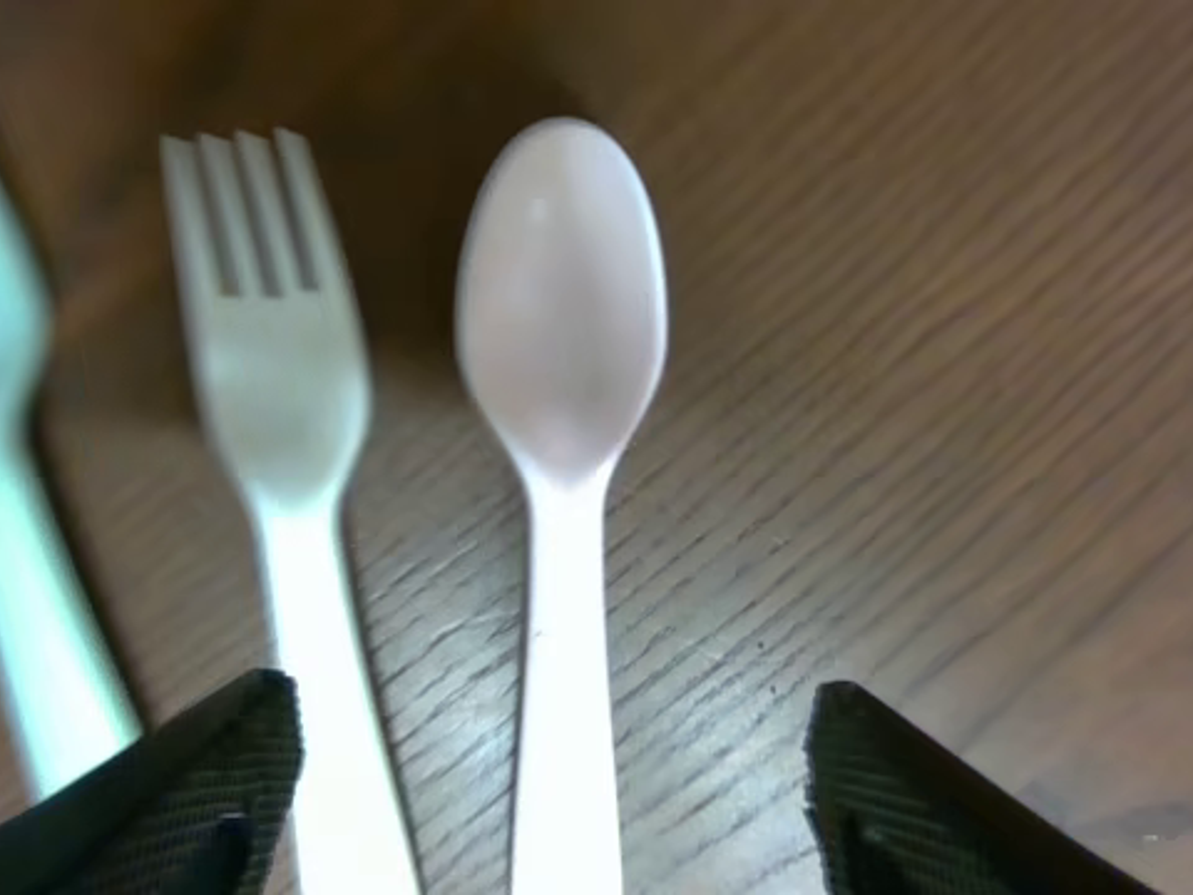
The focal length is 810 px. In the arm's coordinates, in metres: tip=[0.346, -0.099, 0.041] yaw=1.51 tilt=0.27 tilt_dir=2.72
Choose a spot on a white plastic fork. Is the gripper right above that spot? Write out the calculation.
White plastic fork: at (267, 294)
Going straight down, the gripper lands at: (522, 592)
Gap right in the image ~ -0.041 m
Gap up in the image ~ 0.052 m
Image right, in the arm's axes = (cos(yaw), sin(yaw)) = (cos(1.51), sin(1.51)) = (0.061, 0.998)
Image up, in the arm's axes = (-sin(yaw), cos(yaw)) = (-0.998, 0.061)
Move = gap right * image right + gap up * image up = -0.041 * (0.061, 0.998) + 0.052 * (-0.998, 0.061) = (-0.054, -0.038) m
Goal = tip + move = (0.346, -0.099) + (-0.054, -0.038) = (0.292, -0.137) m
Length of the move = sqrt((-0.054)**2 + (-0.038)**2) = 0.066 m
Lined up (within 0.02 m)? 0.066 >= 0.02, so no
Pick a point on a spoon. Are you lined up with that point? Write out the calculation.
Spoon: at (560, 277)
Going straight down, the gripper lands at: (522, 592)
Gap right in the image ~ 0.006 m
Gap up in the image ~ 0.054 m
Image right, in the arm's axes = (cos(yaw), sin(yaw)) = (cos(1.51), sin(1.51)) = (0.061, 0.998)
Image up, in the arm's axes = (-sin(yaw), cos(yaw)) = (-0.998, 0.061)
Move = gap right * image right + gap up * image up = 0.006 * (0.061, 0.998) + 0.054 * (-0.998, 0.061) = (-0.054, 0.009) m
Goal = tip + move = (0.346, -0.099) + (-0.054, 0.009) = (0.292, -0.090) m
Length of the move = sqrt((-0.054)**2 + 0.009**2) = 0.055 m
Lined up (within 0.02 m)? 0.055 >= 0.02, so no
